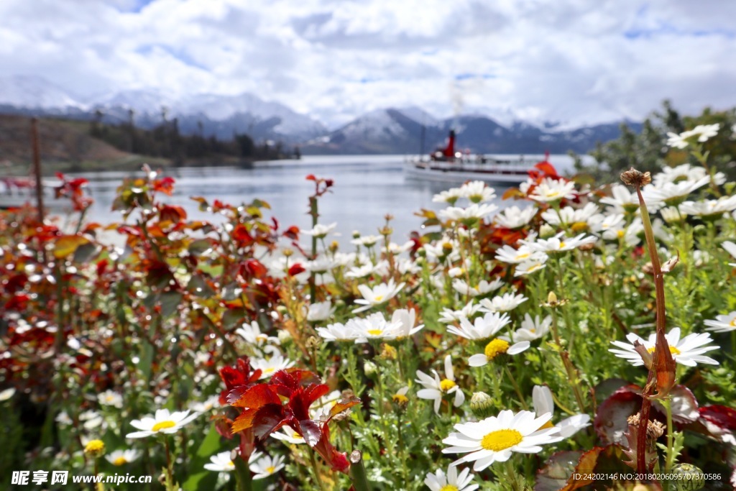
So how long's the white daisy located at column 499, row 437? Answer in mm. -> 48 mm
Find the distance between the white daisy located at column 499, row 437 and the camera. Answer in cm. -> 24.2 cm
